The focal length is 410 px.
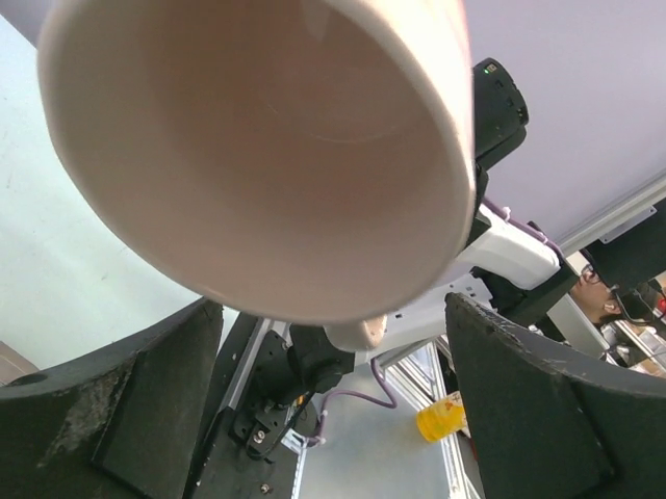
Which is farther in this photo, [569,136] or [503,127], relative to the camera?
[569,136]

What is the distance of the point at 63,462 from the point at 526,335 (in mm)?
98

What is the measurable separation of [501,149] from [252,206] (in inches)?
9.69

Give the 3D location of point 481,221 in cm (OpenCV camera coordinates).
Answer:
(12.6, -2.7, 35.4)

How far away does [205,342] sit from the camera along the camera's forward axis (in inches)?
5.16

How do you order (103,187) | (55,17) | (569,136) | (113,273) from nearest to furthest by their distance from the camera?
(55,17) → (103,187) → (113,273) → (569,136)

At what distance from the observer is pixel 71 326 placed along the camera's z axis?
394 millimetres

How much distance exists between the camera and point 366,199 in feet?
0.426

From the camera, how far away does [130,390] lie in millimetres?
85

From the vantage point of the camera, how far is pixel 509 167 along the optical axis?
0.732 m

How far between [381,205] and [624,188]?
0.810m

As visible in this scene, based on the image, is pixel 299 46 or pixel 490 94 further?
pixel 490 94

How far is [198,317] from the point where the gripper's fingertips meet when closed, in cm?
4.8

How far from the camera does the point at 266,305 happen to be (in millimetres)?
104

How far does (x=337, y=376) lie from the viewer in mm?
486

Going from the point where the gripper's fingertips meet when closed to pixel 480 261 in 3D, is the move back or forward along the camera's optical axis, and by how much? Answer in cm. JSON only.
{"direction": "forward", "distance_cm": 28.1}

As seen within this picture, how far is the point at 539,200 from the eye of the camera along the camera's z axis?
0.757 m

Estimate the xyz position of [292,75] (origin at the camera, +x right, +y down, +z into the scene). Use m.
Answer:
(-0.014, -0.058, 0.133)

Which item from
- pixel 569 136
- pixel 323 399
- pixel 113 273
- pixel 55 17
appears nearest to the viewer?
pixel 55 17

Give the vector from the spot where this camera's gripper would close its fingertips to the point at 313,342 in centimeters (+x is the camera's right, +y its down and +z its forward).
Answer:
(-2.5, 9.0, 33.7)

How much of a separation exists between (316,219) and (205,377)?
6.3 centimetres

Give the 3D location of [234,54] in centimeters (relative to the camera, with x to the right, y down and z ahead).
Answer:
(-3.0, -5.8, 11.8)

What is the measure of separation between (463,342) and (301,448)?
18.97 inches

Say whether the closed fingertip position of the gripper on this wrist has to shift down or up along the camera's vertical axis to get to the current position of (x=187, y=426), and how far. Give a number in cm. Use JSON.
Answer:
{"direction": "down", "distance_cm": 3.2}

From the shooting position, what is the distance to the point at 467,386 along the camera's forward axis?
0.123 m

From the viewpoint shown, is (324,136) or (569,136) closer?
(324,136)

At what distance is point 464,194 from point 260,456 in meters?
0.473
